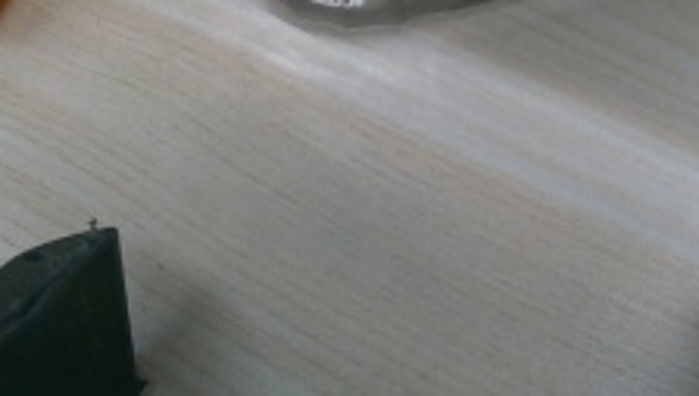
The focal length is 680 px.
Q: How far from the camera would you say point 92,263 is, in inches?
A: 3 inches
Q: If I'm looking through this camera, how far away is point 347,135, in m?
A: 0.11 meters
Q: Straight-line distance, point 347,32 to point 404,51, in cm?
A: 1 centimeter
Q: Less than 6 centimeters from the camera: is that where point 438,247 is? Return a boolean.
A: false
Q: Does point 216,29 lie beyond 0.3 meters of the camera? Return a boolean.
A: false
